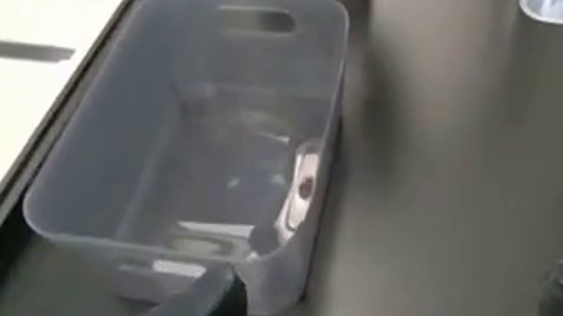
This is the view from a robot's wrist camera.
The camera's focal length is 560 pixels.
quick check: the surface at 438,190 or the surface at 0,40 closer to cam?
Answer: The nearer one is the surface at 438,190.
Please give distance of the surface at 438,190 from the surface at 336,309. In cm, please.
Answer: The distance is about 11.0 centimetres.
Taking 60 centimetres as the threshold, is the surface at 383,226 beyond it from the camera? Return a boolean.
Answer: False
Let me know the depth of the surface at 336,309. In cm, please.
Answer: The depth is 32.5 centimetres.
How far away does the surface at 92,40 sit from the point where this was shot? In cm, please.
Answer: About 48.5 centimetres.
How far does the camera sit from the surface at 143,125? In cm, please.
Answer: Maybe 40.2 centimetres.
Tell me how far into the scene the surface at 73,287 sits, measured from the camera. In cm, please.
Answer: Its depth is about 35.7 centimetres.
